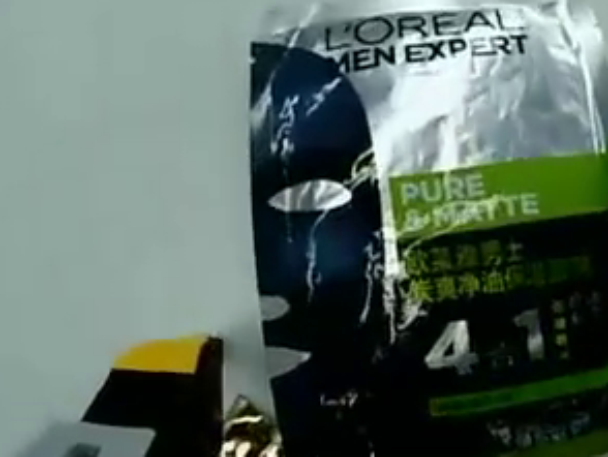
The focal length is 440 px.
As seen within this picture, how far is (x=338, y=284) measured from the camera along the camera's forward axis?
0.127 meters

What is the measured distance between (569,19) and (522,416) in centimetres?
12.9

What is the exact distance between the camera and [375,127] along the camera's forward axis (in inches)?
5.00

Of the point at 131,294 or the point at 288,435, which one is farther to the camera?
the point at 131,294

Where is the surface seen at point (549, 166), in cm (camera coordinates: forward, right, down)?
(11.1, 7.0, -1.7)

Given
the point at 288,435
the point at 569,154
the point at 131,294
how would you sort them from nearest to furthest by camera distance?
the point at 569,154, the point at 288,435, the point at 131,294

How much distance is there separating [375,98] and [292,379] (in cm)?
9.0

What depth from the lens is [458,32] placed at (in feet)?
0.403

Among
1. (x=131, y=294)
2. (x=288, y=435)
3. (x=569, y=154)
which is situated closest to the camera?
(x=569, y=154)

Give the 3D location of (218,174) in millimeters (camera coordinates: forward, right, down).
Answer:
(146, -29, -17)

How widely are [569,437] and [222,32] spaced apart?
7.10 inches

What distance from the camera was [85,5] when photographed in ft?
0.606

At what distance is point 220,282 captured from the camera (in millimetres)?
142

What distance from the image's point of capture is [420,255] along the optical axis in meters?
0.120

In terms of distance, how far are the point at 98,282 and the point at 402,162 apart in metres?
0.124

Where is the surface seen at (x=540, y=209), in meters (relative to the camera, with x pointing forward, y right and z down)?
(0.111, 0.066, -0.004)

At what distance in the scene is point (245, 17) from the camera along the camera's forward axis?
0.493ft

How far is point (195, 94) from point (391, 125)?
0.244 ft

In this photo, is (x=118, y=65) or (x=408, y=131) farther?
(x=118, y=65)

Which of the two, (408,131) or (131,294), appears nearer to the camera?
(408,131)

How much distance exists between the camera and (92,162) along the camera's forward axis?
0.546ft

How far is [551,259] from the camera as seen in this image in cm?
10.9

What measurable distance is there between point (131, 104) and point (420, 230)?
122 mm
